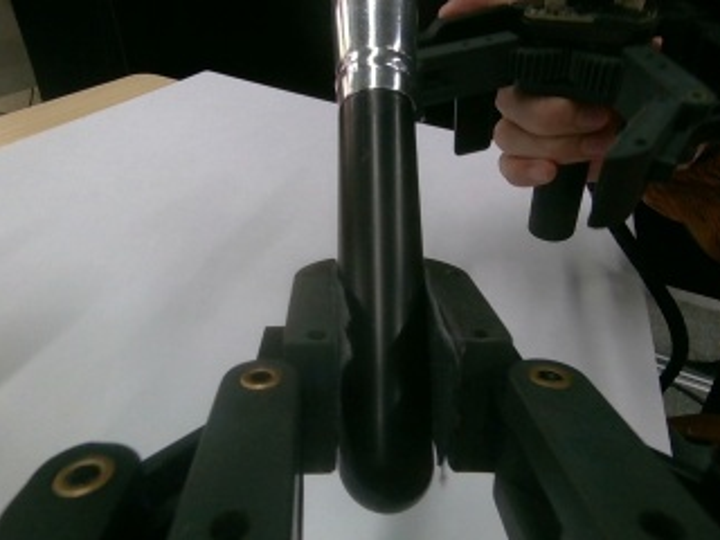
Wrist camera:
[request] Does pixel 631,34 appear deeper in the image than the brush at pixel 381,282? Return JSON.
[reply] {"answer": true}
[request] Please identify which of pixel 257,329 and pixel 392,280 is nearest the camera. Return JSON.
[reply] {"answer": "pixel 392,280"}
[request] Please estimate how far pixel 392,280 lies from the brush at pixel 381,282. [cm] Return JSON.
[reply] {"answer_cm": 0.2}
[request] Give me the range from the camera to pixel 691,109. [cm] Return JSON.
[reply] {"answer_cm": 14.5}
